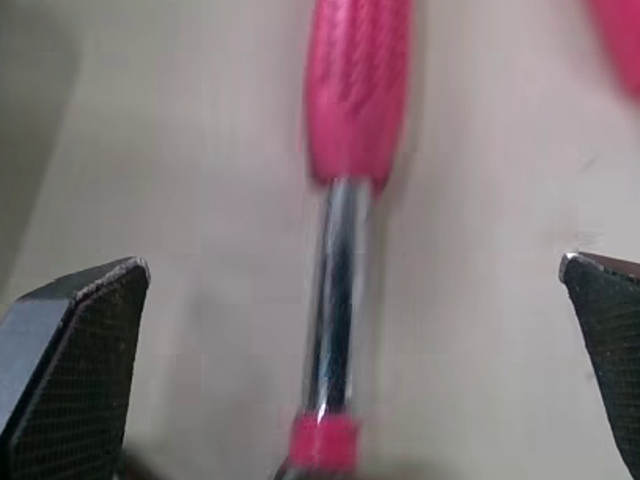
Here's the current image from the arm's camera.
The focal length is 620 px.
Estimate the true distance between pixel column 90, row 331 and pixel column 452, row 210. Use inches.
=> 3.7 in.
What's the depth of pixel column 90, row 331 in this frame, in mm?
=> 75 mm.
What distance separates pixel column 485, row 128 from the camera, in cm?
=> 15.5 cm.
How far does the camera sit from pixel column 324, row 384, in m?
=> 0.114 m.
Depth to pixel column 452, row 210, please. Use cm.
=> 14.6 cm.
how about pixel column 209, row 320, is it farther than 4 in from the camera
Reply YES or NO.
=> YES.
